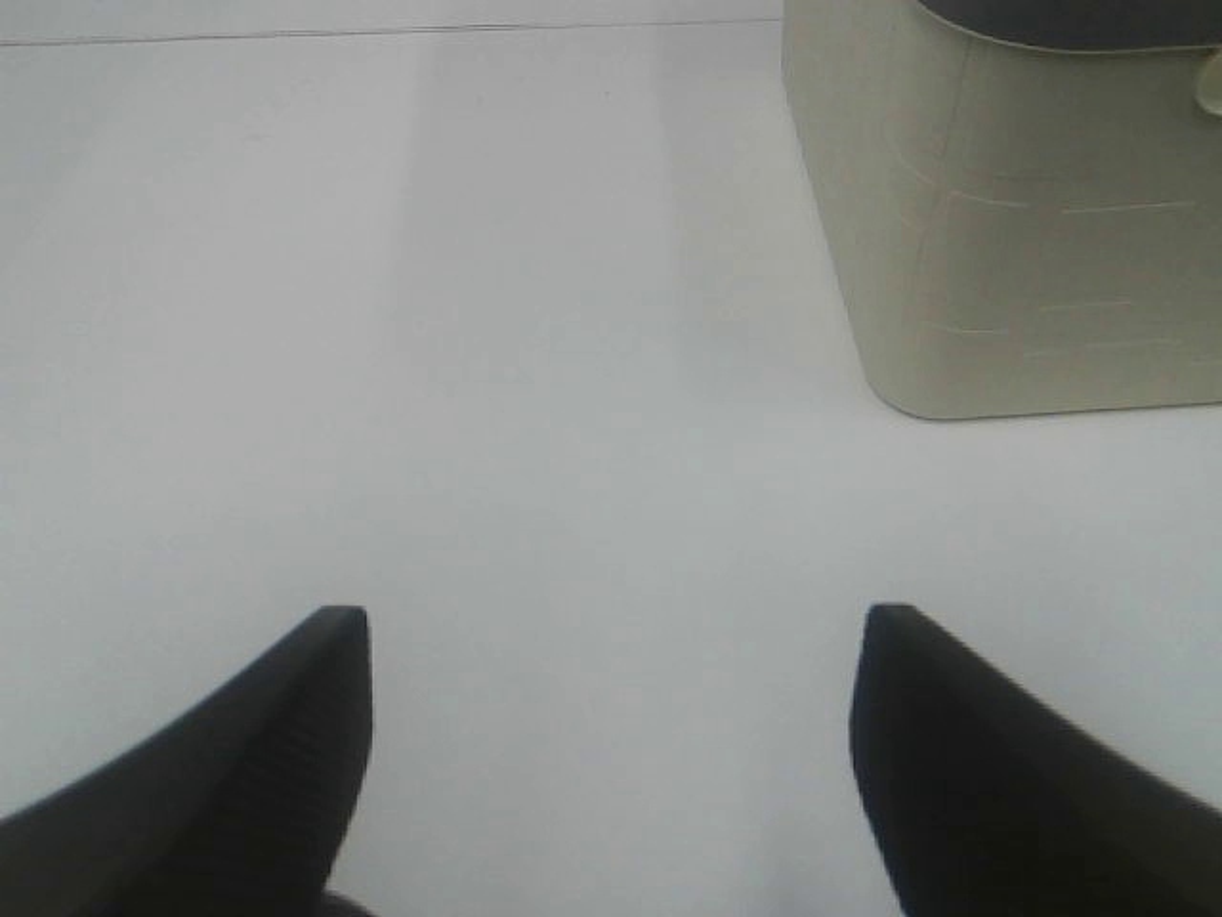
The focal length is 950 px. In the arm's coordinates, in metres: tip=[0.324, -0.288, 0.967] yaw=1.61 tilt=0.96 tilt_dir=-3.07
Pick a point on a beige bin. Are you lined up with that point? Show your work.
Beige bin: at (1012, 230)
Spot straight below the gripper: below the picture
Error right in the picture ≈ 0.145 m
Error up in the picture ≈ 0.212 m
Picture right, in the arm's axes = (cos(yaw), sin(yaw)) = (cos(1.61), sin(1.61)) = (-0.039, 0.999)
Picture up, in the arm's axes = (-sin(yaw), cos(yaw)) = (-0.999, -0.039)
Move = error right × picture right + error up × picture up = 0.145 × (-0.039, 0.999) + 0.212 × (-0.999, -0.039) = (-0.217, 0.137) m
New position = tip + move = (0.324, -0.288) + (-0.217, 0.137) = (0.107, -0.151) m
Distance to move = √((-0.217)² + 0.137²) = 0.257 m
Lined up (within 0.02 m)? 0.257 ≥ 0.02, so no
